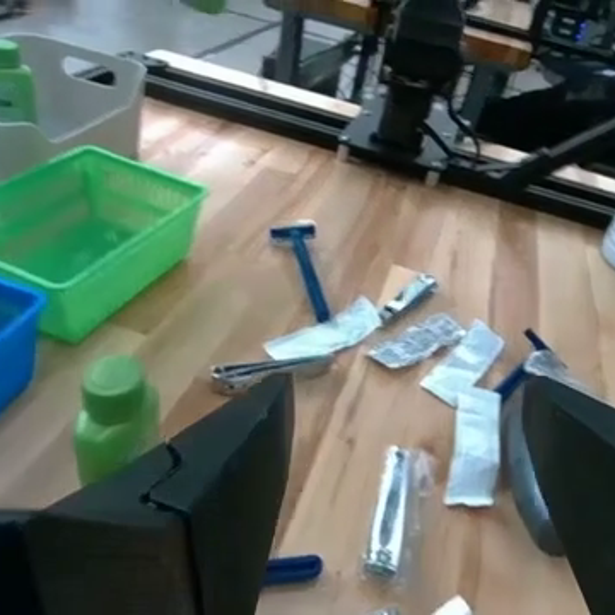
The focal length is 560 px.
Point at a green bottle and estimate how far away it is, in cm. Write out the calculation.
Position in the image: (120, 415)
Endpoints: (78, 421), (158, 417)
Apparent size = sqrt((158 - 78)^2 + (421 - 417)^2) = 80 px
Physical size ≈ 3.0 cm
Depth = focal length * physical size / apparent size = 560 * 3.0 / 80 = 21.0 cm
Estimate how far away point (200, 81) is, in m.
0.73
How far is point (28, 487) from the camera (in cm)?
26.6
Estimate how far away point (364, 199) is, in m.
0.59
